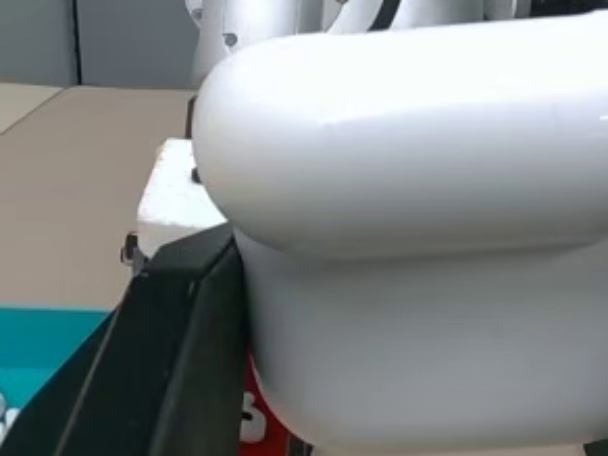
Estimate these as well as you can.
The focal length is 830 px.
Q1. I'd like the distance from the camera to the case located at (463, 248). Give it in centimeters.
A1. It's 8.1 cm away.

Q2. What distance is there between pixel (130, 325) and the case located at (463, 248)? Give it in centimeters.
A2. My estimate is 3.3 cm.

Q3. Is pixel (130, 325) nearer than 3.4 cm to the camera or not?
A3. No

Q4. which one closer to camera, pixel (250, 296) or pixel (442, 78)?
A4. Pixel (442, 78), it seems.

